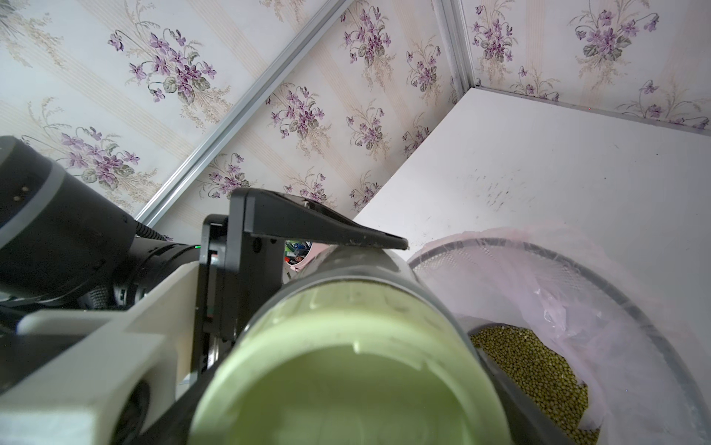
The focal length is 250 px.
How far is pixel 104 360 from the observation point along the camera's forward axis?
0.063m

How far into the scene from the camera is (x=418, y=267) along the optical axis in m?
0.277

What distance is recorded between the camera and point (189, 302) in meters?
0.118

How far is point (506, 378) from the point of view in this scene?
0.076 metres

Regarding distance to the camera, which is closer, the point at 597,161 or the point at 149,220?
the point at 597,161

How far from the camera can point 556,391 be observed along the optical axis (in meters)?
0.335

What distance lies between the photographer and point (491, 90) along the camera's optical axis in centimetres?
70.1

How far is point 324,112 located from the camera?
607 millimetres

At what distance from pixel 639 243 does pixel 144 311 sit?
0.592m

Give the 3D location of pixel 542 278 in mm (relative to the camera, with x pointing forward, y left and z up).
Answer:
(222, -164, -48)

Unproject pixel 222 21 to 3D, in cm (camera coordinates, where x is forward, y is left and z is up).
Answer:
(43.7, 23.9, 32.7)

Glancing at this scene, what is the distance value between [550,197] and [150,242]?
0.607m

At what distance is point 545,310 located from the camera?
0.800 ft

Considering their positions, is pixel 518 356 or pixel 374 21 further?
pixel 374 21

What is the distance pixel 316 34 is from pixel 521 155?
49.5 centimetres

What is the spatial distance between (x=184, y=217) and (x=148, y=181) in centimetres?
9.6

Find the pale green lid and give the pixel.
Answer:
[347,369]

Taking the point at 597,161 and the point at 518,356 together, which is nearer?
the point at 518,356
